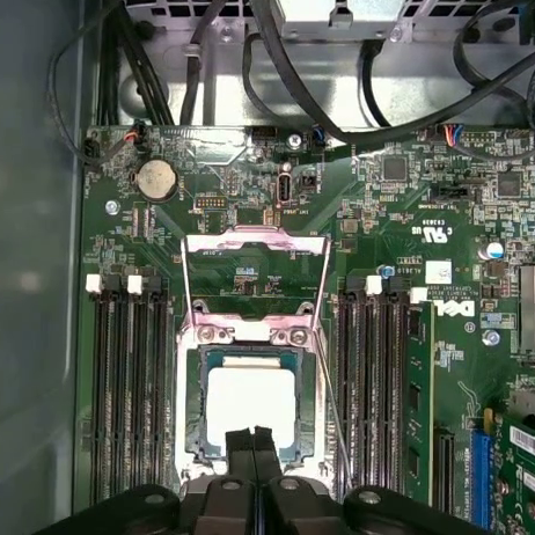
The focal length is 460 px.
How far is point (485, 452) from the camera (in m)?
0.218
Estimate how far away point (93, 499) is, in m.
0.231
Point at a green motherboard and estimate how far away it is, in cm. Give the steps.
Position in the image: (242, 250)
Opposite edges: (79, 322), (531, 332)
Apparent span = sqrt((531 - 79)^2 + (332 - 322)^2) = 452 px
Real span ≈ 22.8 cm
Distance = focal length * real span / apparent span = 460 * 22.8 / 452 = 23.2 cm
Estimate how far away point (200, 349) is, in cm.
23.2
